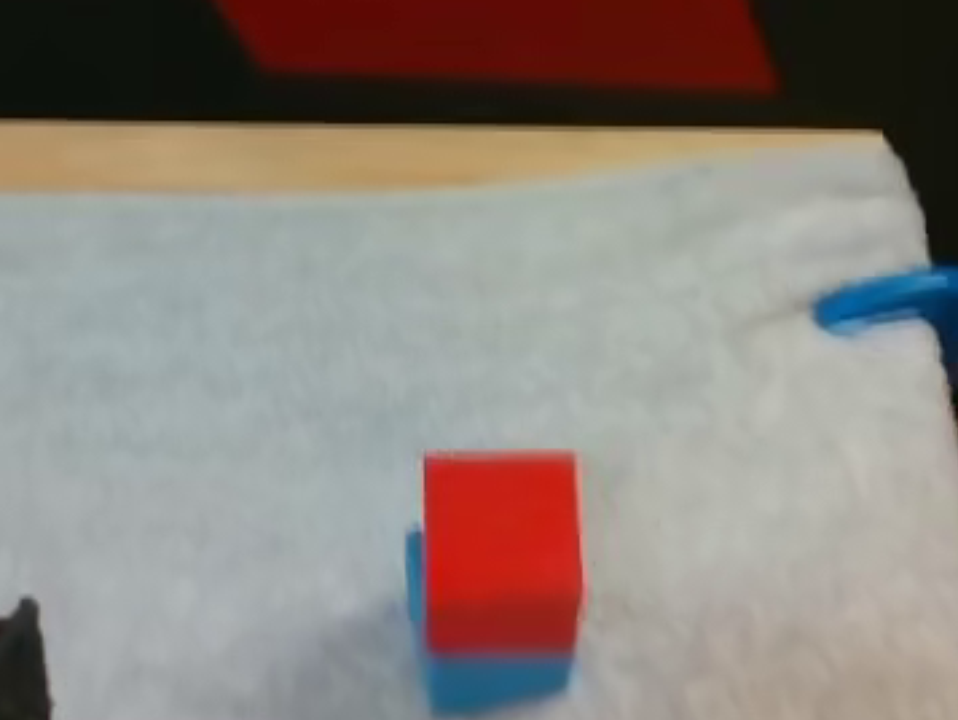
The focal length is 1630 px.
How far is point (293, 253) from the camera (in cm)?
54.1
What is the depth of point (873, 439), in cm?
50.2
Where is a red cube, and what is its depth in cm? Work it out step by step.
Pixel: (503, 584)
Edges: (503, 455), (503, 651)
Size in the image = 651 - 455 = 196 px
Real size ≈ 5.0 cm
Depth = focal length * real size / size in the image = 1630 * 5.0 / 196 = 41.6 cm
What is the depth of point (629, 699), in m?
0.45
